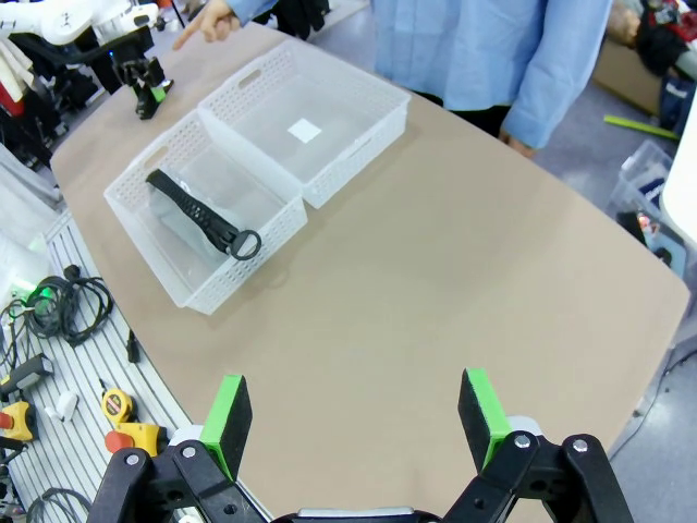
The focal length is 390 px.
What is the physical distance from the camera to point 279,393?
1.525 ft

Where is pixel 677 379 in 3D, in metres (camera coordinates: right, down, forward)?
(1.296, 0.433, 1.122)

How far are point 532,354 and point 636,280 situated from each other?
19.7cm

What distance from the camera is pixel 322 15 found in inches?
87.72

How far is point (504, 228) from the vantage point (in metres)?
0.506

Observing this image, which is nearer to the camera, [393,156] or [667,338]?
[667,338]

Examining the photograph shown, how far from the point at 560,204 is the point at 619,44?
1713 mm

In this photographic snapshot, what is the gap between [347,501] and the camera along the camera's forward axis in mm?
400

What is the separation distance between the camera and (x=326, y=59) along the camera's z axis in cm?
60.5

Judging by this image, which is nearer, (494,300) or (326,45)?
(494,300)

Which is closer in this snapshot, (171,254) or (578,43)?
(578,43)

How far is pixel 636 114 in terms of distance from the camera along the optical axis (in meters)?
1.628

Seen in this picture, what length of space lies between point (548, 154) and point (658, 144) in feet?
2.387

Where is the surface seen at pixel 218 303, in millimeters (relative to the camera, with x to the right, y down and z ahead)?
(-175, 46, 513)

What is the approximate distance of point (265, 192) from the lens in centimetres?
58.8

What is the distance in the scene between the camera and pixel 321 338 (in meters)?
0.485

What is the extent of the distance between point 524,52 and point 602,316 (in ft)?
1.395

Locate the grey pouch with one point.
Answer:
(183, 218)
